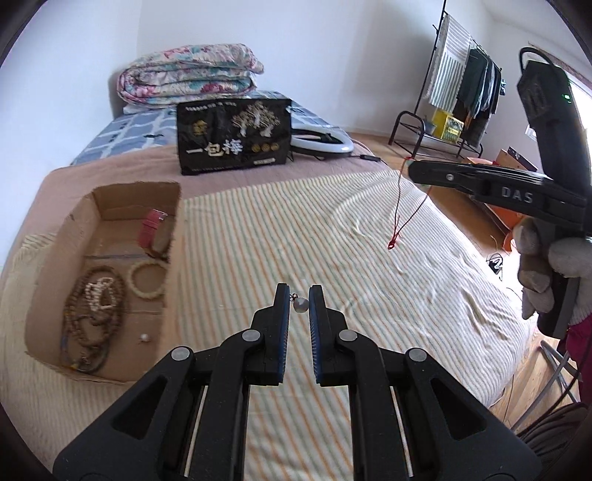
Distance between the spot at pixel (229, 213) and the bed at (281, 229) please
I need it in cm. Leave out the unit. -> 8.6
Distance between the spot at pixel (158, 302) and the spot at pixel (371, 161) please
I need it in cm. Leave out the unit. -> 60.8
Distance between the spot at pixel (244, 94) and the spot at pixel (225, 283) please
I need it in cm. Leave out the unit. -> 111.5
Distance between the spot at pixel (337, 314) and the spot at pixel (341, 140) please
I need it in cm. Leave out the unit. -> 64.4
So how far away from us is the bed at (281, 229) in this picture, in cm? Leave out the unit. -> 33.4
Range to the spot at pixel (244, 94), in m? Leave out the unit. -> 1.016
